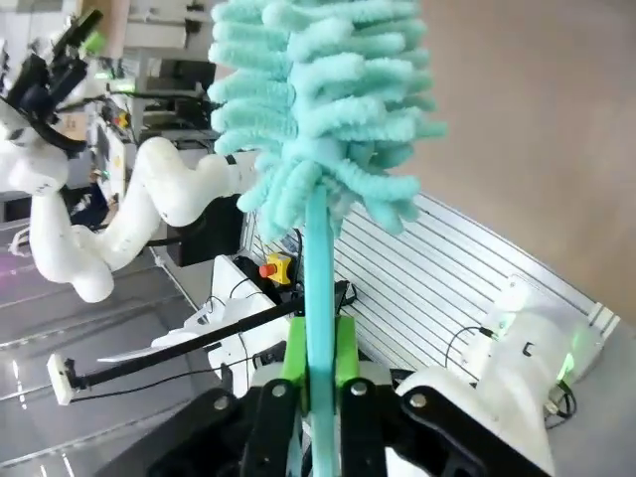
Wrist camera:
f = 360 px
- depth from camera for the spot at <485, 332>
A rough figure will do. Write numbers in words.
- Six hundred sixty millimetres.
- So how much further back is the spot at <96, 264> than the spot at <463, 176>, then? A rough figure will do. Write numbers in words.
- Two hundred seventy-eight millimetres.
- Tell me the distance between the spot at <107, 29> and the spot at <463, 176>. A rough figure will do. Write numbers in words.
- Two thousand two hundred ninety millimetres.
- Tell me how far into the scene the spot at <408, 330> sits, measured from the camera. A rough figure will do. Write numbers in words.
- Eight hundred twenty-one millimetres.
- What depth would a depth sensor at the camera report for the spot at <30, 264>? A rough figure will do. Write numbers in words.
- Three thousand five hundred thirty-nine millimetres.
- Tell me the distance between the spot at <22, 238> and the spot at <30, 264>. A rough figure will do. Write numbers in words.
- Two thousand five hundred eighty-five millimetres.
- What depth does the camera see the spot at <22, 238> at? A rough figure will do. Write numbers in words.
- One thousand seven hundred seventeen millimetres.
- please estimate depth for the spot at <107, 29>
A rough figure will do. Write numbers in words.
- One thousand six hundred seventy-six millimetres.
